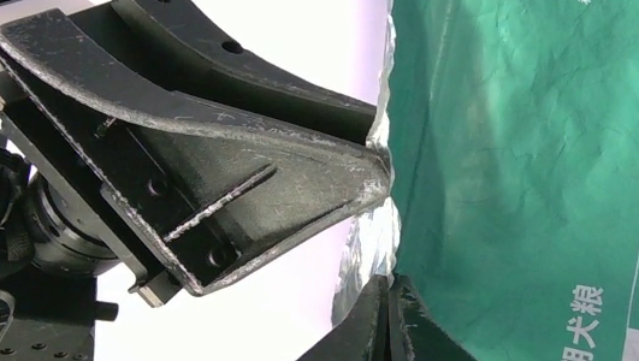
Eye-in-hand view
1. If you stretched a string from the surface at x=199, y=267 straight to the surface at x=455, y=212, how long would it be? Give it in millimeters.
Approximately 93 millimetres.
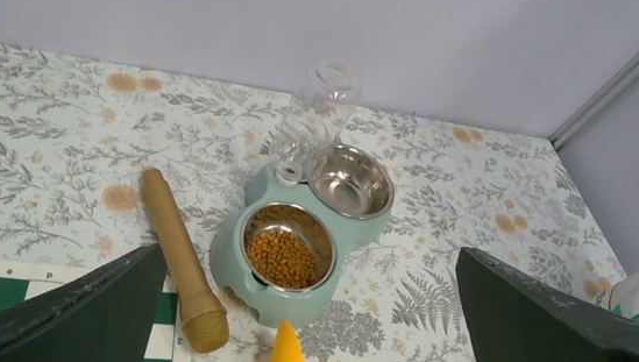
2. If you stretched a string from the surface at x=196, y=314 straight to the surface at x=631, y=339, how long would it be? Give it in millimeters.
Approximately 468 millimetres.
